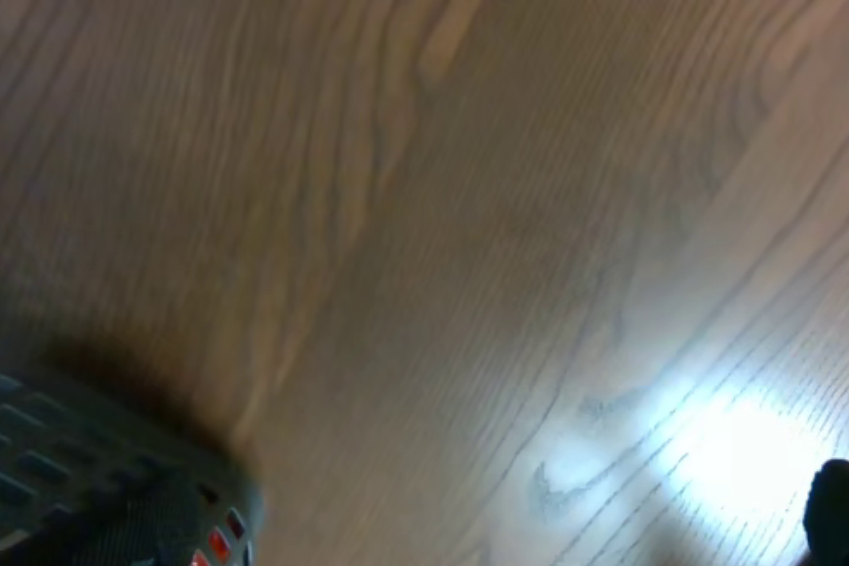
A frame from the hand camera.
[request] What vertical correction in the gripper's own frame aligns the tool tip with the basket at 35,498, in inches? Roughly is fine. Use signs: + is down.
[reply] 6
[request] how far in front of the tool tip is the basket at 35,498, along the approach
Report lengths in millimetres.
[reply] 154
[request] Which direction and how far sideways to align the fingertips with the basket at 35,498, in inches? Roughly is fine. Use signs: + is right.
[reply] -10
